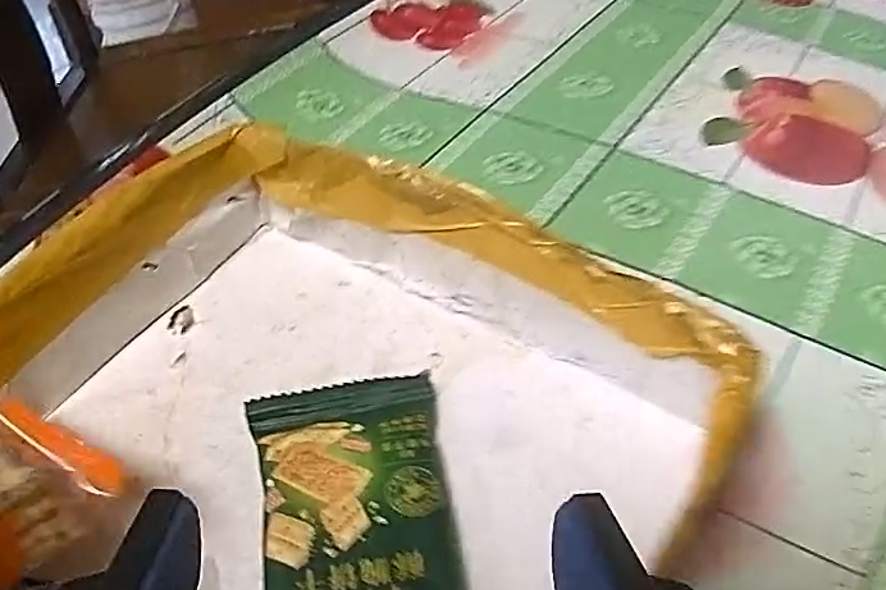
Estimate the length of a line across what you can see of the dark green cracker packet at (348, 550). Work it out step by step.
Real size: about 4.6 cm
Opposite edges: (264, 562), (456, 536)
Size in pixels = sqrt((456 - 264)^2 + (562 - 536)^2) = 194 px
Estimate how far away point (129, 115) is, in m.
0.949
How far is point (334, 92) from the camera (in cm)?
34.9
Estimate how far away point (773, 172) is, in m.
0.266
